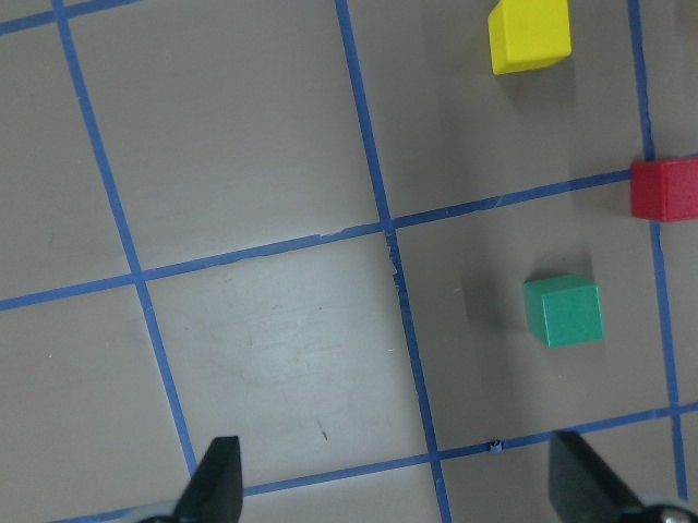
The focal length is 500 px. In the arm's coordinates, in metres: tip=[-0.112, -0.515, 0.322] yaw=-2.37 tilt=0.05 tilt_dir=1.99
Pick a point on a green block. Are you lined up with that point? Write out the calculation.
Green block: pixel (563, 304)
Going straight down, the gripper lands at: (371, 271)
Error right in the image: about 0.163 m
Error up in the image: about -0.020 m
Image right, in the arm's axes = (cos(yaw), sin(yaw)) = (cos(-2.37), sin(-2.37)) = (-0.717, -0.697)
Image up, in the arm's axes = (-sin(yaw), cos(yaw)) = (0.697, -0.717)
Move = error right * image right + error up * image up = 0.163 * (-0.717, -0.697) + (-0.020) * (0.697, -0.717) = (-0.131, -0.099) m
Goal = tip + move = (-0.112, -0.515) + (-0.131, -0.099) = (-0.243, -0.614) m
Length of the move = sqrt((-0.131)^2 + (-0.099)^2) = 0.164 m
Lined up (within 0.02 m)? 0.164 >= 0.02, so no
